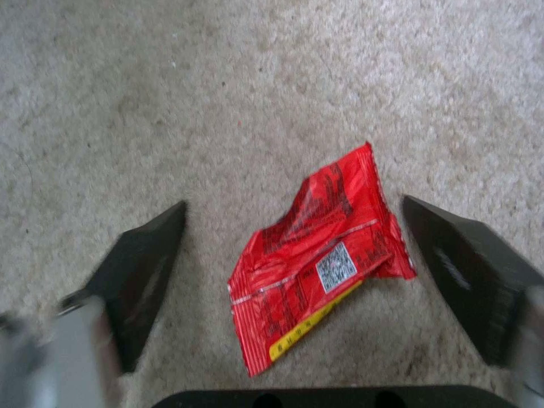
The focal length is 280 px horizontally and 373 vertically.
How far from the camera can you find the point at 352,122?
5.00 inches

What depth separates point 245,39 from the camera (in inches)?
5.45

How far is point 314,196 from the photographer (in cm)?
11.0

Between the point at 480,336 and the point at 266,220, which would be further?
the point at 266,220

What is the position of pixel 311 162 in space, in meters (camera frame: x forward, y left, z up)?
(0.122, -0.017, 0.014)

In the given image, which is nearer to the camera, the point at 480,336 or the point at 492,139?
the point at 480,336

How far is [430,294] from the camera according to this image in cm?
10.9

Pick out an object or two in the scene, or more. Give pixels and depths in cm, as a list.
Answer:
- red snack wrapper (317, 255): 10.0 cm
- floor (227, 85): 13.2 cm

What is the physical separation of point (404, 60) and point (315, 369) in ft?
0.379

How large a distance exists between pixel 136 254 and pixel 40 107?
91 mm

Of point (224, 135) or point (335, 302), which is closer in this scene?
point (335, 302)

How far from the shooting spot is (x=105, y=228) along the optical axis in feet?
0.377

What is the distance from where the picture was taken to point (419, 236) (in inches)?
4.25

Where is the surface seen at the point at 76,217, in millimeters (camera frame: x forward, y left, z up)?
(116, 84, -4)

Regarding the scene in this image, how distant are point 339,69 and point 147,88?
93 millimetres

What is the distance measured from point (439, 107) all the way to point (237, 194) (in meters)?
0.099

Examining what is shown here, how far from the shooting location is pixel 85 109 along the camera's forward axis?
12.8cm

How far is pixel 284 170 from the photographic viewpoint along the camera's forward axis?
0.398 feet
